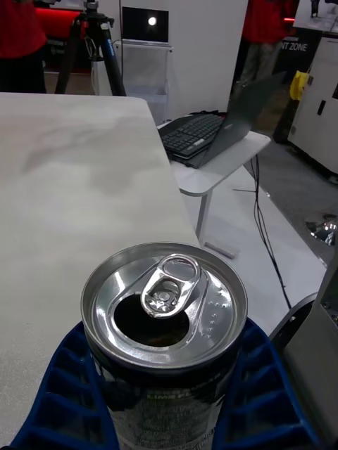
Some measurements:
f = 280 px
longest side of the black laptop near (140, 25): 13.7in.
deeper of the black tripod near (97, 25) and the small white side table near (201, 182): The black tripod.
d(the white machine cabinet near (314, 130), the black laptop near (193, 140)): 74.7in.
